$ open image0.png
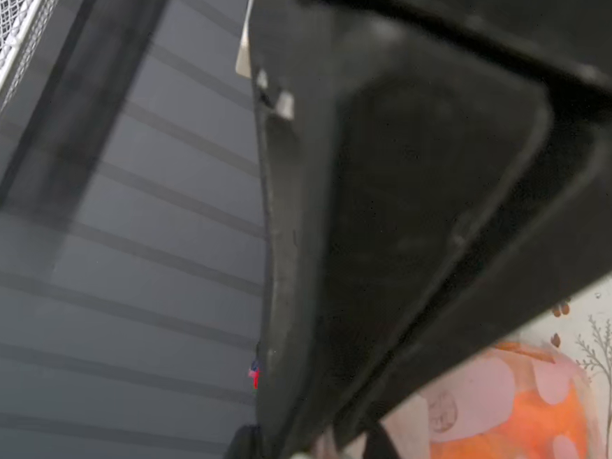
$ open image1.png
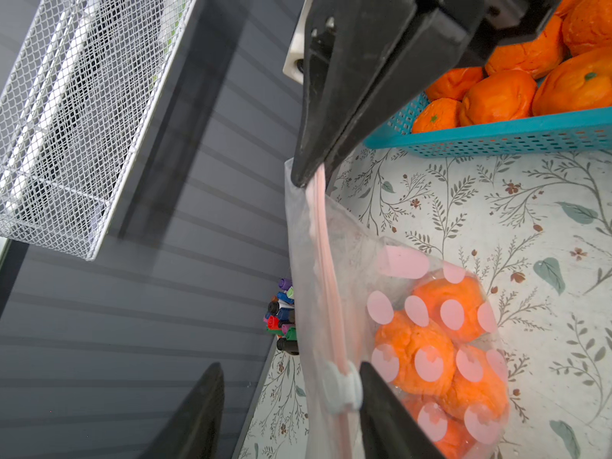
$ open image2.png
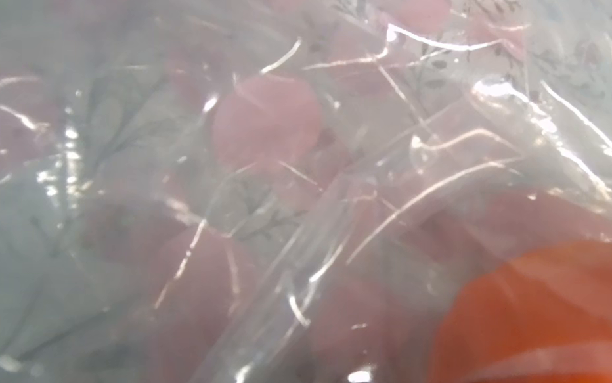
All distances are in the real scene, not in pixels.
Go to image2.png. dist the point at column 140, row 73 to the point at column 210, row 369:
3.0 inches
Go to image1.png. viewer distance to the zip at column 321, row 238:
4.3 inches
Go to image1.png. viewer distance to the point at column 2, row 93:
10.9 inches
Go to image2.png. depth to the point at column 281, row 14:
5.6 inches
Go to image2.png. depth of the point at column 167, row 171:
5.0 inches
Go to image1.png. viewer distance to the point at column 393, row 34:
3.4 inches
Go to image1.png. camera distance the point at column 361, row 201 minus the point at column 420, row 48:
15.5 inches
